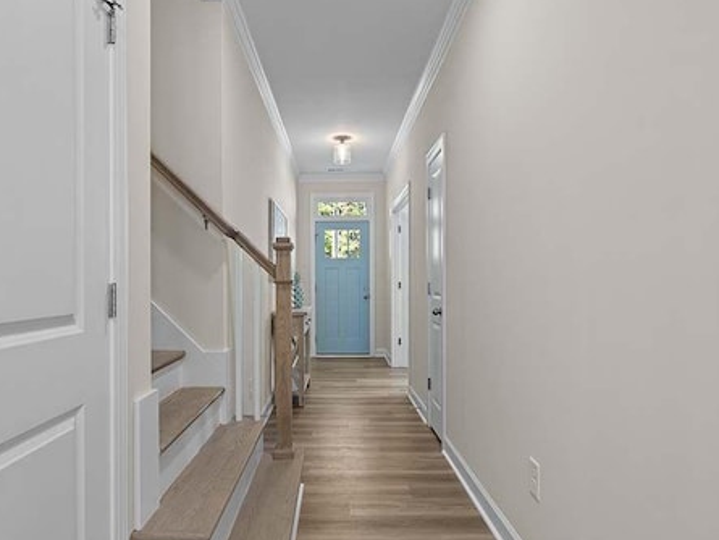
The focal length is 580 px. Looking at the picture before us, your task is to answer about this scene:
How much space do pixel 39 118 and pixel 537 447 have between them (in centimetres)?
182

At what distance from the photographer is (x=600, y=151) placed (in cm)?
162

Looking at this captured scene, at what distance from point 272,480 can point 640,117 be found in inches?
78.8

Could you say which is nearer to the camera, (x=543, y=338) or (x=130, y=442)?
(x=130, y=442)

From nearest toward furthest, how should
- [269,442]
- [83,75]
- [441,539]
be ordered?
[83,75] → [441,539] → [269,442]

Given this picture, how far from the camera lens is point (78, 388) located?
1.31 m

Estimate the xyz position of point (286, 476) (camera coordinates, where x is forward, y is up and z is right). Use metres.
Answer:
(2.59, -0.94, -0.33)

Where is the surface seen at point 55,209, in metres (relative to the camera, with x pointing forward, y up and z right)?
(1.24, 0.13, -0.66)

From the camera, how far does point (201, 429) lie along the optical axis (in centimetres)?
244

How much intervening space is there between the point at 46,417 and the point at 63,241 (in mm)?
381

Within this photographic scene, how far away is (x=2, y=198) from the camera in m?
1.05

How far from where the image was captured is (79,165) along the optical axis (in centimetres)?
135

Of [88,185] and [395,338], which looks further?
[395,338]

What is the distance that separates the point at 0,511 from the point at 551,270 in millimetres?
1654

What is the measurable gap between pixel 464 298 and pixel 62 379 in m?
2.33

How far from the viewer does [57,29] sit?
49.6 inches

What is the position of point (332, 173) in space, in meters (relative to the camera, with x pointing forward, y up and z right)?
(8.21, 1.33, -0.39)

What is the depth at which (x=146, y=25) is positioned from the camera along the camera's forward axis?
1.85m

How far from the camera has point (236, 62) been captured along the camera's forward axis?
11.8 feet

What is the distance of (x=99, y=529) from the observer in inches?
55.1

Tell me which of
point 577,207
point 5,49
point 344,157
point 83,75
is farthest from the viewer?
point 344,157

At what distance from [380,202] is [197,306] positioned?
5555 millimetres

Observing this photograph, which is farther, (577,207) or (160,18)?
(160,18)
